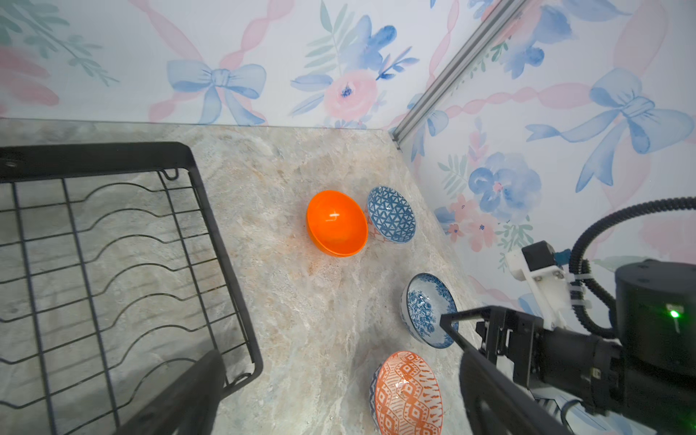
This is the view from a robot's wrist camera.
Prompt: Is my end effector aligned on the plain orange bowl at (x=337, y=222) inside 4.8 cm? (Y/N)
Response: N.

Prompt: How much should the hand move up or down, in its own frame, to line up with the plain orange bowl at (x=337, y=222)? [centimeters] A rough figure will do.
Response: 10 cm down.

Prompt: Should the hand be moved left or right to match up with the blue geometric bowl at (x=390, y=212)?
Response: Right.

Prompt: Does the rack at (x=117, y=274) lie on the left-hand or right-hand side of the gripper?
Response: Left.

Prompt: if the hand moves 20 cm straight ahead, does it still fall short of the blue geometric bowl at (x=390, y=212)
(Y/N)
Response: Y.

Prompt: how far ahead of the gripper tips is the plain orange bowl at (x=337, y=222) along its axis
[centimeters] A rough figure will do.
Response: Roughly 33 cm.

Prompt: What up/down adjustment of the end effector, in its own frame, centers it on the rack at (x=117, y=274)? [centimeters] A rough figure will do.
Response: 9 cm down.

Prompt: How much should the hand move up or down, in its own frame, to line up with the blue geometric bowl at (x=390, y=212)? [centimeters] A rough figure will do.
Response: 13 cm down.

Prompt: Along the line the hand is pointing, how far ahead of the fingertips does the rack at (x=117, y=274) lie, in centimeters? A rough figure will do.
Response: Roughly 17 cm.

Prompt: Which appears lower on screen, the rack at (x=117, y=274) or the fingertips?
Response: The fingertips.

